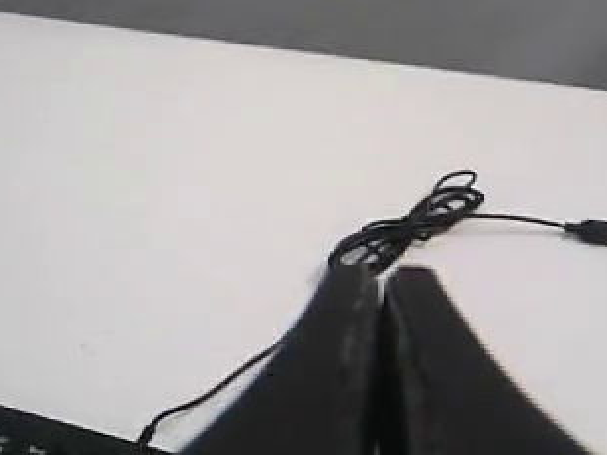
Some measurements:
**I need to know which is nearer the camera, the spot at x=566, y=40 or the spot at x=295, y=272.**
the spot at x=295, y=272

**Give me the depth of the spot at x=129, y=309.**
529 mm

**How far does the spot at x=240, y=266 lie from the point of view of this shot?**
550 mm

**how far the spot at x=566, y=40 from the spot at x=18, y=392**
856 mm

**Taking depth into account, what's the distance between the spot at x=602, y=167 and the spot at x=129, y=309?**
300 mm

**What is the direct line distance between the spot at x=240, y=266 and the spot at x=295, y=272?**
31 mm

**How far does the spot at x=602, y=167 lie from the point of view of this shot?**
605 mm

